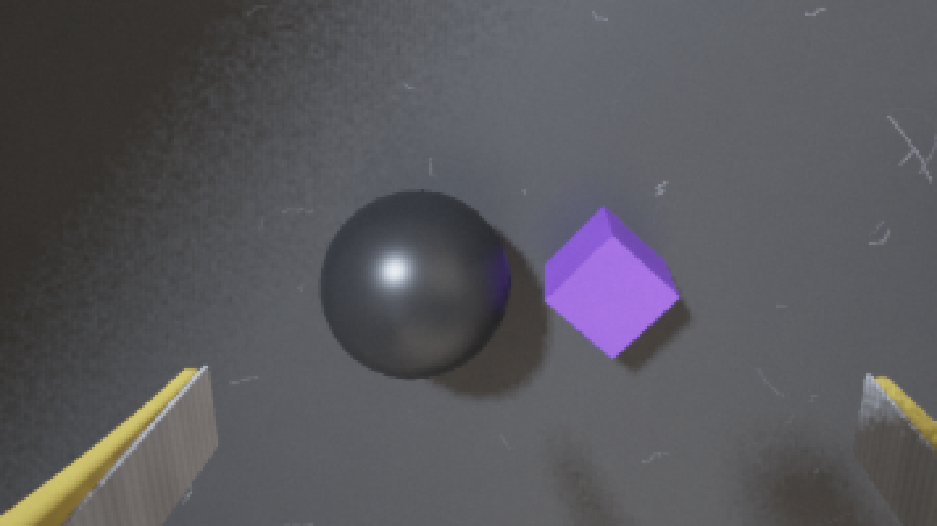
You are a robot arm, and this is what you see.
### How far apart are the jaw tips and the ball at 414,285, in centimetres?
11.2

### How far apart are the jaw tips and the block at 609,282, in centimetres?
13.9

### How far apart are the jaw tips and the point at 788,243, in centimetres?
19.6

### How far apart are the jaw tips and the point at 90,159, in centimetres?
24.2

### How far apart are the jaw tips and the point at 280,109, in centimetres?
19.4

